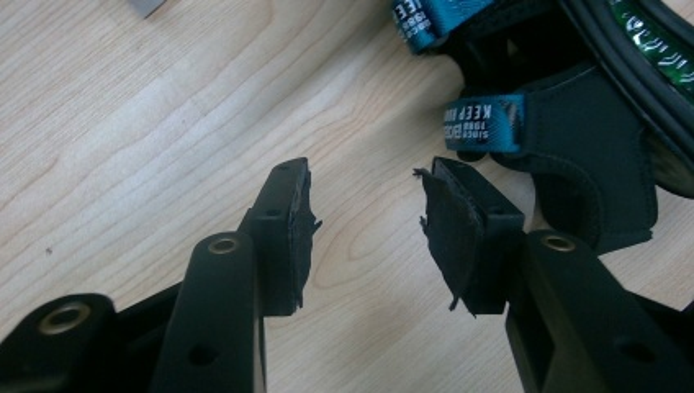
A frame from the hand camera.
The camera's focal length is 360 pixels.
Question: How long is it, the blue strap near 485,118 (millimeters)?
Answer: I'd put the blue strap near 485,118 at 30 mm.

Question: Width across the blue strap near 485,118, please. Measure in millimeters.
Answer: 19 mm

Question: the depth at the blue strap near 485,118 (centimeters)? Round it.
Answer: Estimated at 12 cm.

